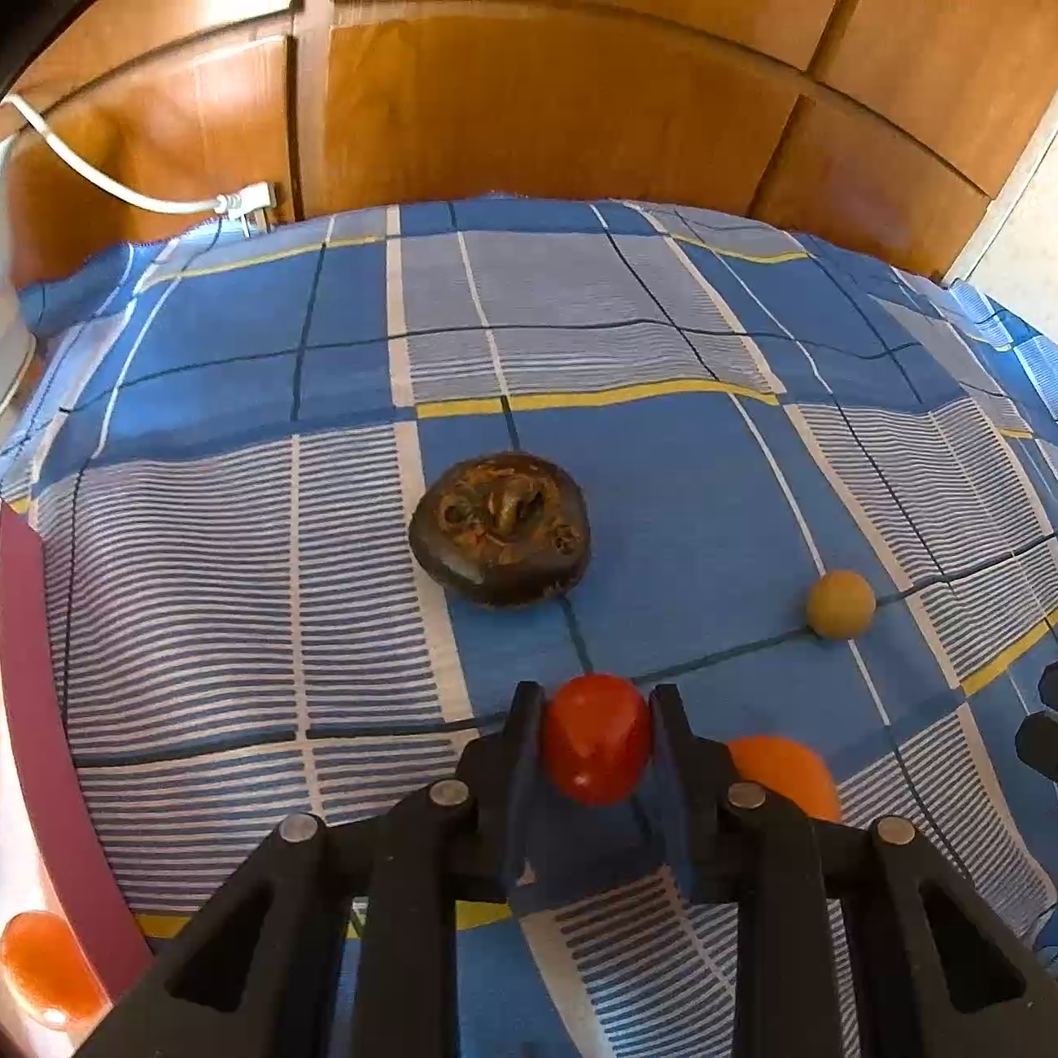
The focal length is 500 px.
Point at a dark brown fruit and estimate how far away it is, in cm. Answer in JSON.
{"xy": [500, 526], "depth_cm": 12.5}
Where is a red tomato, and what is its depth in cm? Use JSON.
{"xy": [596, 718], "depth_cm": 10.7}
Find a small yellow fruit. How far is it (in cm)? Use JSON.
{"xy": [840, 604], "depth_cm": 14.7}
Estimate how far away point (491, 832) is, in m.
0.071
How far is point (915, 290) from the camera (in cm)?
40.6
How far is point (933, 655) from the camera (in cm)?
16.3
